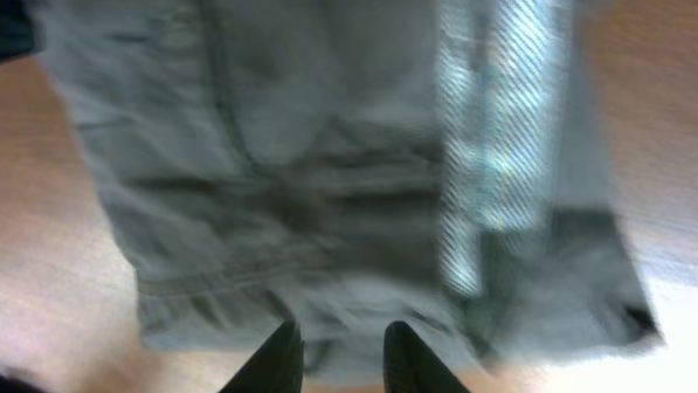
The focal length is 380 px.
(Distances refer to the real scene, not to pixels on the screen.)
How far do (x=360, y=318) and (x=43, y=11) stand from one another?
0.875 feet

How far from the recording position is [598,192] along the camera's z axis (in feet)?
0.54

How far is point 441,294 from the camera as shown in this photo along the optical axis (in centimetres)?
19.9

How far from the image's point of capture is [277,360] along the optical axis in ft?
0.23

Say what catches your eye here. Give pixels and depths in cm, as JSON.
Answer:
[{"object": "light striped inner waistband", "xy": [486, 166], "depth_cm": 17.2}]

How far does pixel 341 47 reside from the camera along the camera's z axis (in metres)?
0.18

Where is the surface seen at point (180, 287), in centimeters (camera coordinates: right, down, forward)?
(-12.0, 6.5, 26.7)

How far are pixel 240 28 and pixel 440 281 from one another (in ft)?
0.54

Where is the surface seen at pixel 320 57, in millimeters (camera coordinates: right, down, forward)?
(-13, -66, 181)

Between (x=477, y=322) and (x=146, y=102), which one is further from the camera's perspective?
(x=146, y=102)

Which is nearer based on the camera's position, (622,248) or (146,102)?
(622,248)

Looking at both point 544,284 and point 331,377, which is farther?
point 331,377

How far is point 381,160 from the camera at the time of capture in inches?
7.54

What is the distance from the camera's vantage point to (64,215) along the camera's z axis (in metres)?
0.30

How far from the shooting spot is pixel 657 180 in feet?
0.51

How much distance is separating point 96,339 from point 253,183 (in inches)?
10.40

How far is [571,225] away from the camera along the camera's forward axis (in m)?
0.17

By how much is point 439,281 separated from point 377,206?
50mm
